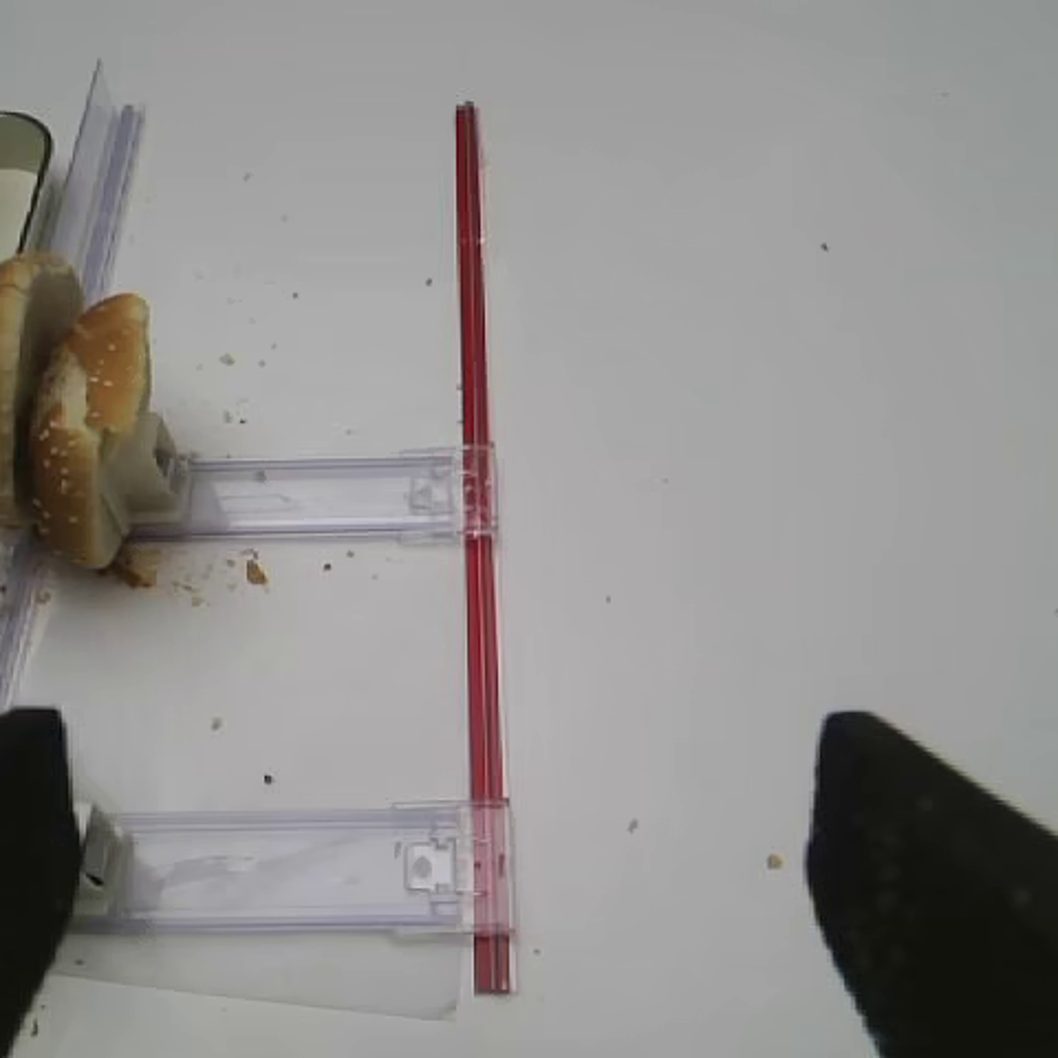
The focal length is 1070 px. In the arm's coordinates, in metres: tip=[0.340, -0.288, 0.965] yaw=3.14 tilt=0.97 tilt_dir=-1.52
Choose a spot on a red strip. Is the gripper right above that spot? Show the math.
Red strip: pixel (486, 717)
Going straight down, the gripper lands at: (499, 1049)
Offset right in the picture ≈ -0.002 m
Offset up in the picture ≈ 0.096 m
Picture right, in the arm's axes = (cos(yaw), sin(yaw)) = (cos(3.14), sin(3.14)) = (-1.000, 0.002)
Picture up, in the arm's axes = (-sin(yaw), cos(yaw)) = (-0.002, -1.000)
Move = offset right × picture right + offset up × picture up = -0.002 × (-1.000, 0.002) + 0.096 × (-0.002, -1.000) = (0.002, -0.096) m
Goal = tip + move = (0.340, -0.288) + (0.002, -0.096) = (0.342, -0.384) m
Distance to move = √(0.002² + (-0.096)²) = 0.096 m
Lined up (within 0.02 m)? 0.096 ≥ 0.02, so no
